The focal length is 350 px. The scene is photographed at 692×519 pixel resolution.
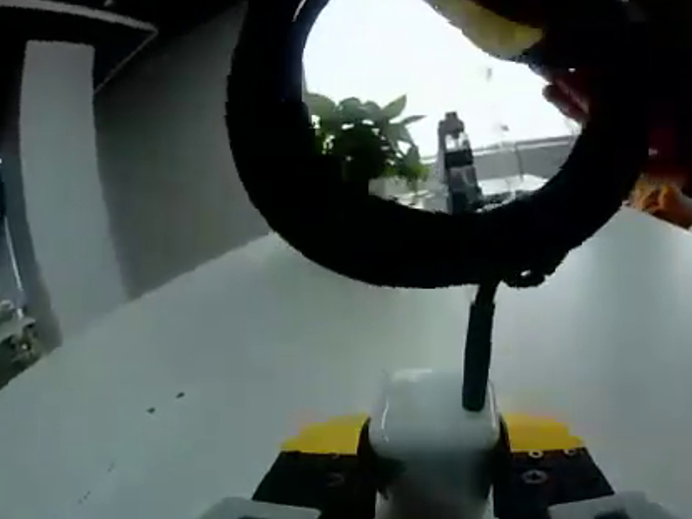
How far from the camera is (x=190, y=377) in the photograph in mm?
339

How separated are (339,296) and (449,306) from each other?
16.7 cm

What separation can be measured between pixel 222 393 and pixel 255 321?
0.559ft

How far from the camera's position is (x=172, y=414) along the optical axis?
0.906 ft

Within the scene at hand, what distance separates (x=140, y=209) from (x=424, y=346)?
3441 mm

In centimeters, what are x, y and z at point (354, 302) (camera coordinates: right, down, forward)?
(1.0, 5.4, 43.9)

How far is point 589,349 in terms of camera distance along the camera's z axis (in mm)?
205

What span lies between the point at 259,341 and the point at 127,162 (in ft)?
11.180

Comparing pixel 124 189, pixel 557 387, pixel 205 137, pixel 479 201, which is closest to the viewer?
pixel 557 387

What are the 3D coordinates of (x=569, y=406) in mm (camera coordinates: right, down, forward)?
(127, 89, 165)

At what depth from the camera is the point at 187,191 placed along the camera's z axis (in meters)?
2.746

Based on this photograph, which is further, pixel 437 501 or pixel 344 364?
pixel 344 364

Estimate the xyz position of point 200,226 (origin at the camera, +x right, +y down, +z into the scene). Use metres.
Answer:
(-1.238, -0.268, 2.798)

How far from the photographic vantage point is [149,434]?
0.816ft

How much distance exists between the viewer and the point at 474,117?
1959 millimetres

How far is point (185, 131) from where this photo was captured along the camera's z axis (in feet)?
8.516

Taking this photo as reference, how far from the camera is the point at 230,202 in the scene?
264.8 cm

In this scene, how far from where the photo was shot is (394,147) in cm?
81.2

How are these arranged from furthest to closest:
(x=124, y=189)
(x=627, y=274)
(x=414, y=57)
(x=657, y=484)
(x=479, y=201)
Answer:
(x=124, y=189) → (x=414, y=57) → (x=479, y=201) → (x=627, y=274) → (x=657, y=484)

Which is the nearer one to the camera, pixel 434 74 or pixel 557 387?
pixel 557 387

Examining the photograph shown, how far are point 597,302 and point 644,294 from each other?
0.051 meters

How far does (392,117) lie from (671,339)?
29.98 inches
